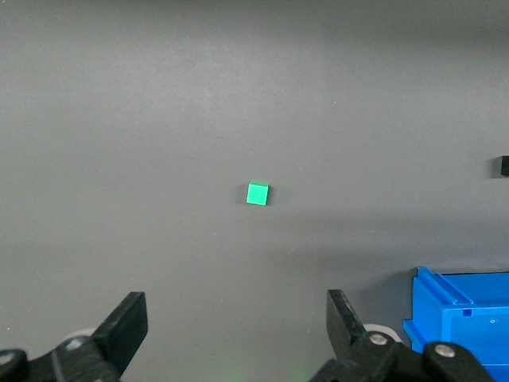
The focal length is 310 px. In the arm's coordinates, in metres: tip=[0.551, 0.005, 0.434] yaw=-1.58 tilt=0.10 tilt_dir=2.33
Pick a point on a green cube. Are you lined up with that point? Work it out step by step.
Green cube: pixel (257, 190)
Where the gripper would land: (267, 193)
Error right in the image ≈ -0.018 m
Error up in the image ≈ 0.006 m
Image right, in the arm's axes = (cos(yaw), sin(yaw)) = (cos(-1.58), sin(-1.58)) = (-0.009, -1.000)
Image up, in the arm's axes = (-sin(yaw), cos(yaw)) = (1.000, -0.009)
Move = error right × image right + error up × image up = -0.018 × (-0.009, -1.000) + 0.006 × (1.000, -0.009) = (0.006, 0.018) m
Target = tip + move = (0.551, 0.005) + (0.006, 0.018) = (0.557, 0.023) m
Length of the move = √(0.006² + 0.018²) = 0.019 m
Lined up (within 0.02 m)? 0.019 < 0.02, so yes
